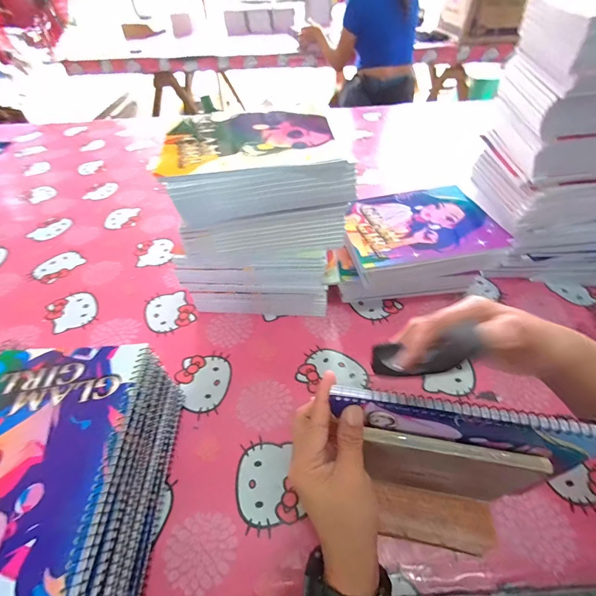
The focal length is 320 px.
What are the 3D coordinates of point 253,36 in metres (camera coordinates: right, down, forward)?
(-0.299, -1.761, 2.154)

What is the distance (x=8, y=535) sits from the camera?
8.74 inches

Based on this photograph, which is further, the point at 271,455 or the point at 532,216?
the point at 532,216

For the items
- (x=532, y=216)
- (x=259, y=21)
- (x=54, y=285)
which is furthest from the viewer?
(x=259, y=21)

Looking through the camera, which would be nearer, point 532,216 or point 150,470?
point 150,470

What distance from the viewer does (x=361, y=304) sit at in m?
0.500

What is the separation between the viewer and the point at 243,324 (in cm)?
48.0

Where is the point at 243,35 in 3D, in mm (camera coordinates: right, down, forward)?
(-377, -1815, 2213)

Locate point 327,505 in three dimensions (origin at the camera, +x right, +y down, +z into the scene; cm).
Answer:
(2.1, 14.7, 22.7)

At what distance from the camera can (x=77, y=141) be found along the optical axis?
0.964 meters

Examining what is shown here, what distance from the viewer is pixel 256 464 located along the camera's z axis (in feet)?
1.160

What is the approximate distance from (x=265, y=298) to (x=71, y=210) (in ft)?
1.791

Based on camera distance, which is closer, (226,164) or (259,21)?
(226,164)

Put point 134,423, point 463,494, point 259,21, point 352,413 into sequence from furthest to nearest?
point 259,21
point 463,494
point 134,423
point 352,413

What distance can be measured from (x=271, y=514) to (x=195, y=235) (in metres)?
0.311

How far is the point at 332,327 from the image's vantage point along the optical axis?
0.471m

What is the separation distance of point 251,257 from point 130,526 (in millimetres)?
294

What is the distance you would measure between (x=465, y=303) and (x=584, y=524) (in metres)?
0.265

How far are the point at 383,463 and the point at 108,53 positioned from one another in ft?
8.630

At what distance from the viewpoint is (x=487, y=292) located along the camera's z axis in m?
0.509

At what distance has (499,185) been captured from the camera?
1.512 ft

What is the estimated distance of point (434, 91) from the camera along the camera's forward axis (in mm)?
2011

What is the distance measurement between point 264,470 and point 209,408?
3.95 inches
